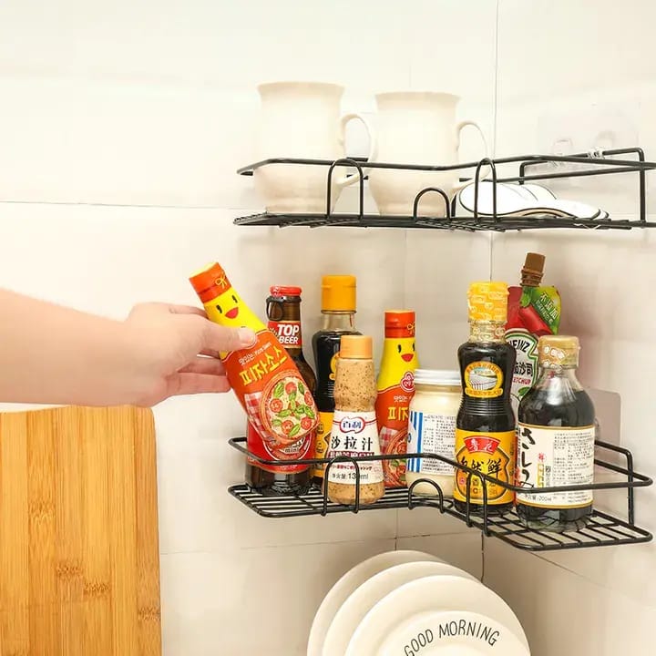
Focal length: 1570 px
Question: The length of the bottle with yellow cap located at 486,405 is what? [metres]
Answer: Roughly 0.19 metres

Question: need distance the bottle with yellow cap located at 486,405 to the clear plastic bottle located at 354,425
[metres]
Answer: Roughly 0.12 metres

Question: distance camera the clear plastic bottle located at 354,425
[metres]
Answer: Roughly 1.37 metres

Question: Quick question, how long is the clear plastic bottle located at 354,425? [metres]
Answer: Roughly 0.15 metres

